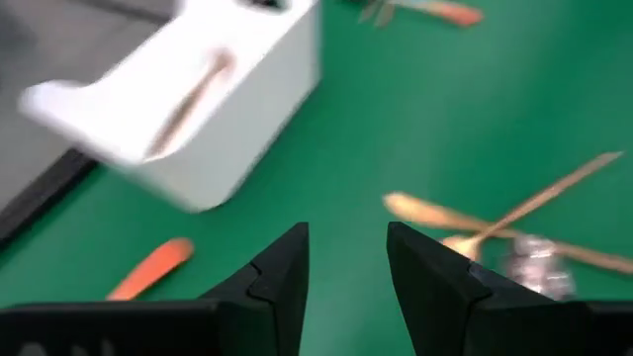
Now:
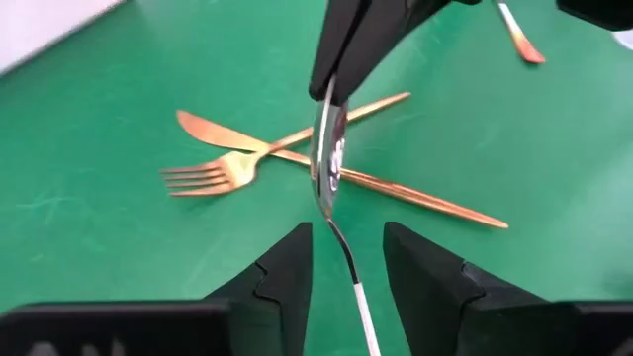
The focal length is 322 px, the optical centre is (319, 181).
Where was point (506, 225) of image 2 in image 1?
out of view
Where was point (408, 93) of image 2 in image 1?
[618, 152]
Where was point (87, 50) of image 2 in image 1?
[301, 142]
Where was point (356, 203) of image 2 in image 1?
[594, 282]
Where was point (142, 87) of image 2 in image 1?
[355, 172]
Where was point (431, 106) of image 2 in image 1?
out of view
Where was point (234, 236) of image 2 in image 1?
hidden
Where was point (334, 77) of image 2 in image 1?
moved
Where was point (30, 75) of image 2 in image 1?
[268, 172]
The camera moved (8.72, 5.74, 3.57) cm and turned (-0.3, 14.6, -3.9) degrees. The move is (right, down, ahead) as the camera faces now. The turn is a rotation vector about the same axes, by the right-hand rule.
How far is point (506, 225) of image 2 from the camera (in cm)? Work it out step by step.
Same point in image 1: out of view, so can't triangulate
Depth ≈ 19.9 cm
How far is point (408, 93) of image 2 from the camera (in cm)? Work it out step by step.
Same point in image 1: (618, 152)
Lens distortion: small
Corrected for the turn = (618, 152) rotated by (0.3, -14.6, 3.9) degrees = (493, 170)
Disparity in x = 493 - 408 = 85 px
Pixels from centre = 493 - 319 = 174 px
Depth = (focal length × move right - pixels from centre × move ahead) / disparity = (322 × 8.72 - 174 × 3.57) / 85 = (2807.84 - 621.18) / 85 = 2186.66 / 85 = 25.7 cm
